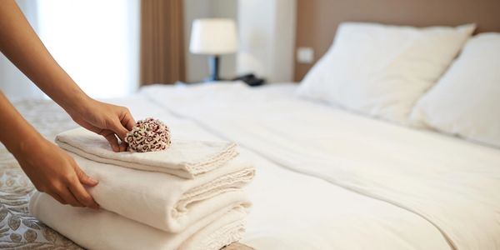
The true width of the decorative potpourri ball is 0.10 m.
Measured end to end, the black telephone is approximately 0.18 m.
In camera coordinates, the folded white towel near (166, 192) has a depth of 1.41 m.
